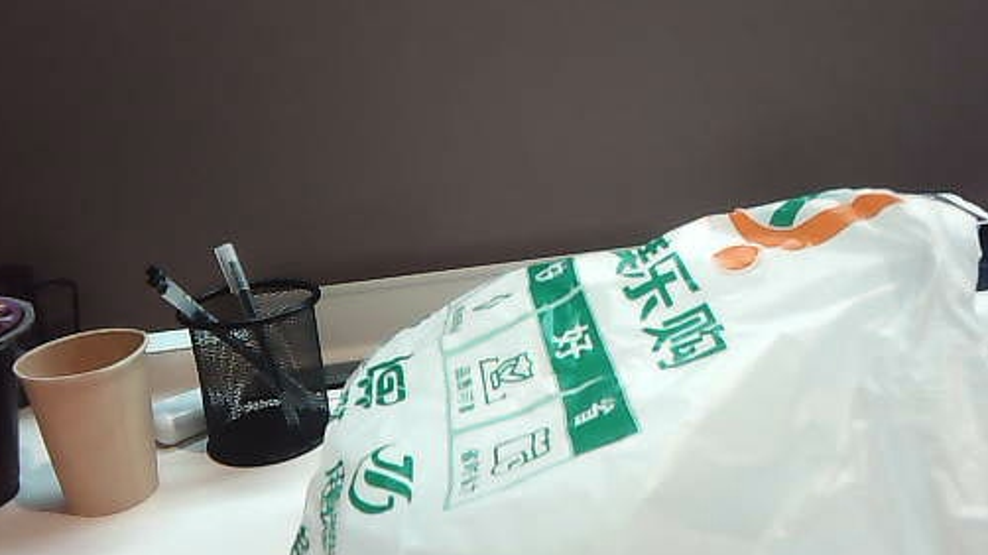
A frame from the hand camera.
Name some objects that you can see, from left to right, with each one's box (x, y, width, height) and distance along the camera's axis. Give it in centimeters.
brown paper cup: [14, 329, 143, 187], 50.3 cm
pen: [146, 266, 163, 161], 55.9 cm
black mesh pen holder: [181, 279, 148, 187], 58.4 cm
pen: [215, 242, 43, 77], 61.6 cm

